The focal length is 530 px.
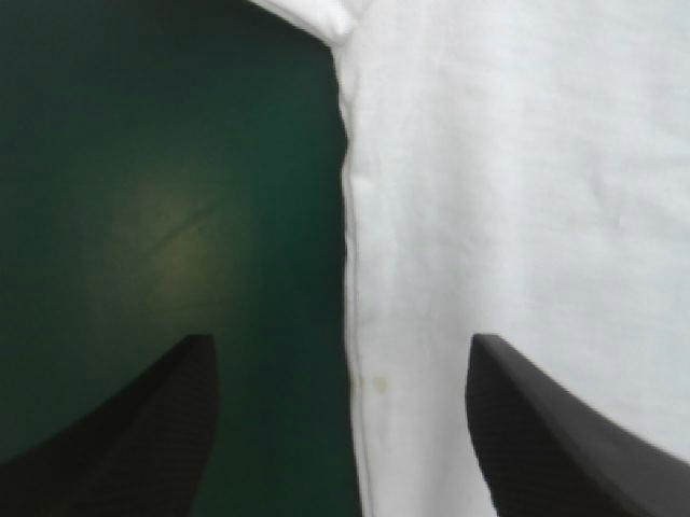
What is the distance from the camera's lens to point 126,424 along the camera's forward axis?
0.262 ft

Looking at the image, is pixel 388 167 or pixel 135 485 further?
pixel 388 167

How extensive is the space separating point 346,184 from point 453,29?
5.1 cm

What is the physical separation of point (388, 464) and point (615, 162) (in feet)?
0.369

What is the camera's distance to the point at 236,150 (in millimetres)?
156

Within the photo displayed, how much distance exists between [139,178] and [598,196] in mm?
132

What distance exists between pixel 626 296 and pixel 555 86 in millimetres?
62

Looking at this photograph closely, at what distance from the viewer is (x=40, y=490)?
6.3 centimetres

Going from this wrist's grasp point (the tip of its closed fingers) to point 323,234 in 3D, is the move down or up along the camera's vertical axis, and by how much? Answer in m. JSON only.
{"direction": "up", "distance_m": 0.031}

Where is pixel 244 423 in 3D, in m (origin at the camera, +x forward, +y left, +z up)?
(0.171, 0.031, -0.061)

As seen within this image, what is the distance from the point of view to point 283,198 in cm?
15.7

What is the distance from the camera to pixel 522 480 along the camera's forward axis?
90 mm

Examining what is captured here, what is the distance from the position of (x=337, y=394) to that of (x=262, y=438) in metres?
0.029

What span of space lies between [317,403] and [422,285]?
2.02 inches

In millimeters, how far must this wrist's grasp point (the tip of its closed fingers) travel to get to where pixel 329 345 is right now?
44

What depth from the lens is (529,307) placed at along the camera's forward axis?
0.150 m

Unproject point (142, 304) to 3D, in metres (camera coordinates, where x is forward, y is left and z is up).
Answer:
(0.167, 0.062, -0.023)

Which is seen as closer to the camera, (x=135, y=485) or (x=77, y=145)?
(x=135, y=485)

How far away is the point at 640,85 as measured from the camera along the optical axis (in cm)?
14.4

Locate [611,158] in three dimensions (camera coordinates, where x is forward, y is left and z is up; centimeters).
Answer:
(14.6, -7.4, 2.0)

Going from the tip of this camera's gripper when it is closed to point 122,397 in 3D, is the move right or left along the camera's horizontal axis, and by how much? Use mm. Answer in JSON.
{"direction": "left", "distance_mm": 37}

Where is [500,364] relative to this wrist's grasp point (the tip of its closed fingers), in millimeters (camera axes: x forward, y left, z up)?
(-20, -28, 7)

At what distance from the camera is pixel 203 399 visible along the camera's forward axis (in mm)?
108

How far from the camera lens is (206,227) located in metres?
0.161

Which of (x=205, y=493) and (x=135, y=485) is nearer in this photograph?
(x=135, y=485)
